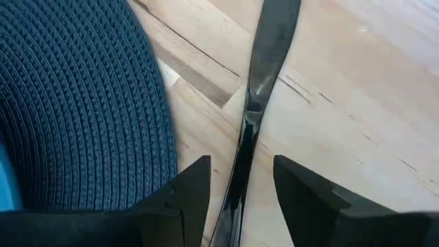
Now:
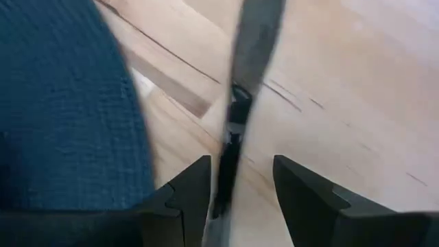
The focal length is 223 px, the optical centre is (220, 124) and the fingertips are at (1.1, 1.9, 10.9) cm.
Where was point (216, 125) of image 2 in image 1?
[235, 113]
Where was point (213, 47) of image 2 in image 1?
[235, 44]
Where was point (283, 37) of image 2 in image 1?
[298, 37]
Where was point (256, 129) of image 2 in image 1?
[272, 119]
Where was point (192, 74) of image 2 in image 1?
[215, 67]
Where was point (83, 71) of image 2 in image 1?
[113, 61]
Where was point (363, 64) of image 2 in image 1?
[367, 64]
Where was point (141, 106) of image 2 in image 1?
[167, 94]
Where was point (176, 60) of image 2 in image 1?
[201, 55]
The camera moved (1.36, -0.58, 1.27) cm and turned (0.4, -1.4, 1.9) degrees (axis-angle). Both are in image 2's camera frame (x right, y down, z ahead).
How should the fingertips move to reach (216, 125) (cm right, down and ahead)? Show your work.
Same point in image 1: (235, 113)
Lens distortion: small
With the camera's turn undone = (235, 113) rotated by (-0.4, 1.4, -1.9) degrees = (240, 114)
Parallax in x = 240 − 216 = 24 px
Pixels from centre = 240 − 220 = 20 px
Depth = (focal length × move right − pixels from centre × move ahead) / parallax = (223 × 1.36 − 20 × 1.27) / 24 = (303.28 − 25.4) / 24 = 277.88 / 24 = 11.6 cm
Right of the camera = (x − centre x) × depth / focal length = (216 − 220) × 11.6 / 223 = -0.2 cm
Down from the camera = (y − centre y) × depth / focal length = (125 − 124) × 11.6 / 223 = 0.1 cm
Offset = (right, down, depth) − fingertips = (-0.2, 0.1, 11.6) − (1.1, 1.9, 10.9) = (-1.3, -1.8, 0.7) cm
Between the fingers? maybe
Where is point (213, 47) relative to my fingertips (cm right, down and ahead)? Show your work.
Same point in image 1: (235, 44)
Lens distortion: small
With the camera's turn undone = (235, 44) rotated by (-0.4, 1.4, -1.9) degrees = (238, 45)
Parallax in x = 238 − 213 = 25 px
Pixels from centre = 238 − 220 = 18 px
Depth = (focal length × move right − pixels from centre × move ahead) / parallax = (223 × 1.36 − 18 × 1.27) / 25 = (303.28 − 22.86) / 25 = 280.42 / 25 = 11.2 cm
Right of the camera = (x − centre x) × depth / focal length = (213 − 220) × 11.2 / 223 = -0.4 cm
Down from the camera = (y − centre y) × depth / focal length = (47 − 124) × 11.2 / 223 = -3.9 cm
Offset = (right, down, depth) − fingertips = (-0.4, -3.9, 11.2) − (1.1, 1.9, 10.9) = (-1.5, -5.8, 0.3) cm
Between the fingers? no
